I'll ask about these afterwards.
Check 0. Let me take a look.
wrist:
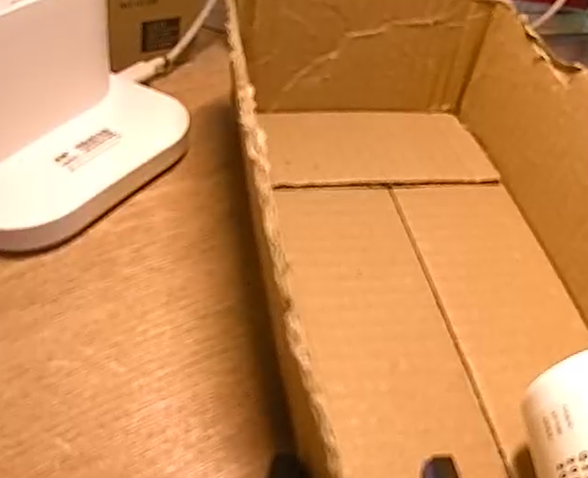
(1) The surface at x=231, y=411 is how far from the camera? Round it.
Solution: Roughly 15 centimetres
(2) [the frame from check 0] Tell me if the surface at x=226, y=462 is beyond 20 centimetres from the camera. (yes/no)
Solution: No
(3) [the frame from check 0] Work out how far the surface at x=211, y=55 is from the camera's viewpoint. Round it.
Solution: Roughly 30 centimetres
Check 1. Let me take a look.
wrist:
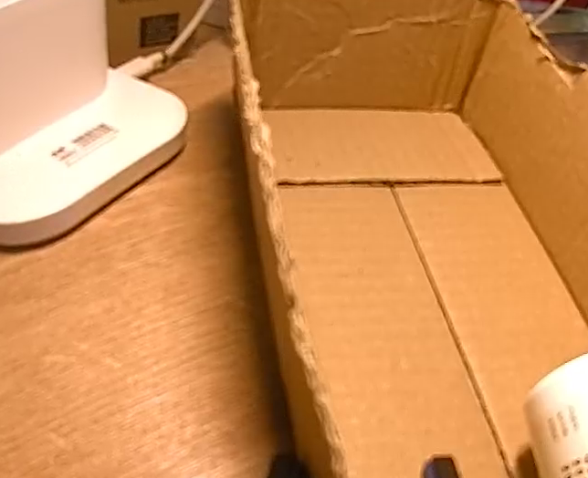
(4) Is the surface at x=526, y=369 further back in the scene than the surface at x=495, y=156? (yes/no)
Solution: No
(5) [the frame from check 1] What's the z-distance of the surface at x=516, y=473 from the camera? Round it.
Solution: Roughly 14 centimetres
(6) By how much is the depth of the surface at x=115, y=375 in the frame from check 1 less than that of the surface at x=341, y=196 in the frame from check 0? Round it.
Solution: 7 centimetres
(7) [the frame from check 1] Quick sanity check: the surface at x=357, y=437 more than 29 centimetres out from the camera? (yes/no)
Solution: No
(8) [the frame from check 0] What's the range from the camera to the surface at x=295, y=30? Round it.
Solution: Roughly 22 centimetres
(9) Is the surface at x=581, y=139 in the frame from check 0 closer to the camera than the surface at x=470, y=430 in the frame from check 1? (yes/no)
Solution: No
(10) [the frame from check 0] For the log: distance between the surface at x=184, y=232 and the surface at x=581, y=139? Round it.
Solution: Roughly 15 centimetres
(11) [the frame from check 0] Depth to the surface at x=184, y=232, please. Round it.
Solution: Roughly 19 centimetres
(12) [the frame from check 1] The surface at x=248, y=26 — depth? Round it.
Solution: Roughly 22 centimetres
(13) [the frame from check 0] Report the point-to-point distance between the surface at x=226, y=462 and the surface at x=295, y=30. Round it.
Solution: Roughly 17 centimetres
